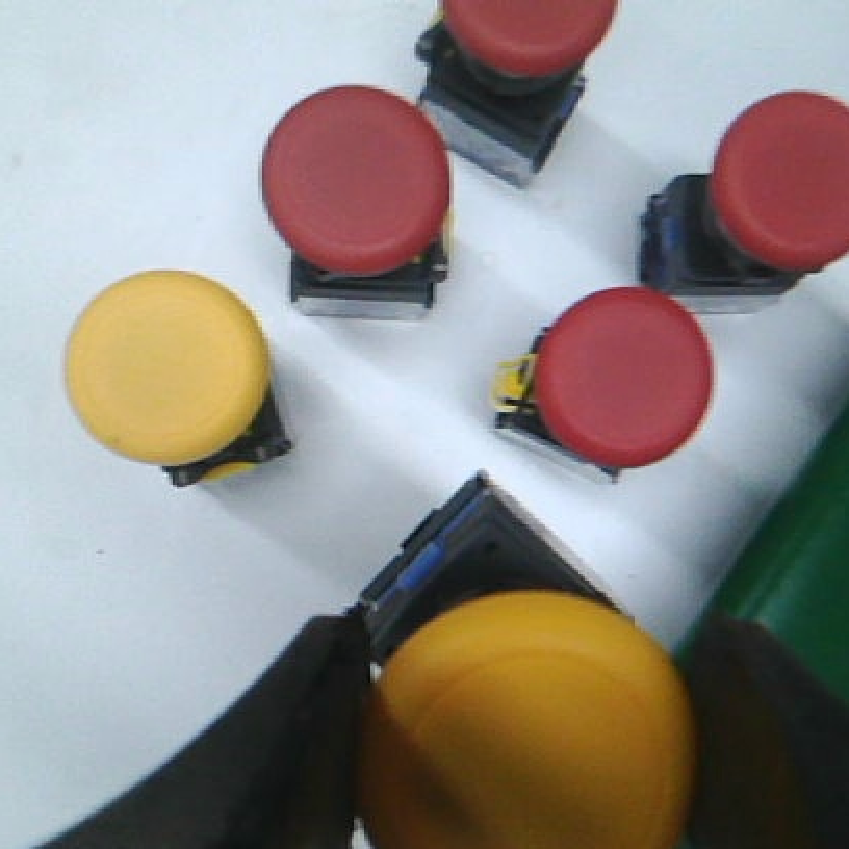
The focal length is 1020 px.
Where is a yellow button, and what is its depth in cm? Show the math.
Location: (165, 352)
Opposite edges: (67, 368), (269, 368)
Size in pixels = 269 − 67 = 202 px
Real size ≈ 3.7 cm
Distance = focal length × real size ÷ size in pixels = 1020 × 3.7 ÷ 202 = 18.7 cm
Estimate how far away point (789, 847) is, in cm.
9.1
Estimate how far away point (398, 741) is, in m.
0.113
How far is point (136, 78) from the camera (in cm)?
27.6
